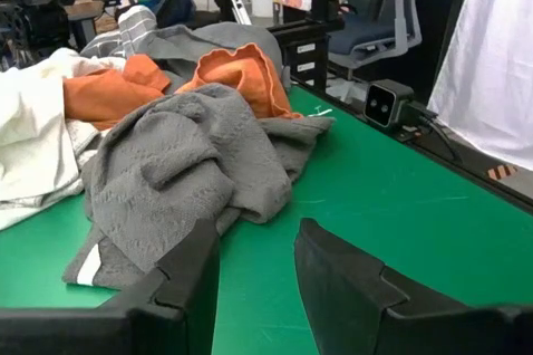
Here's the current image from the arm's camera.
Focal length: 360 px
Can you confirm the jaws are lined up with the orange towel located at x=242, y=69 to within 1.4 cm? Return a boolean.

false

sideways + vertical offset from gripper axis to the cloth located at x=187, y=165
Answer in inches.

left 1.6 / down 1.7

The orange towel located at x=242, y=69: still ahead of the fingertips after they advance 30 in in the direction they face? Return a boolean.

false

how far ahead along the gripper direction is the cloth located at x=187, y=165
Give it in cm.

19.7

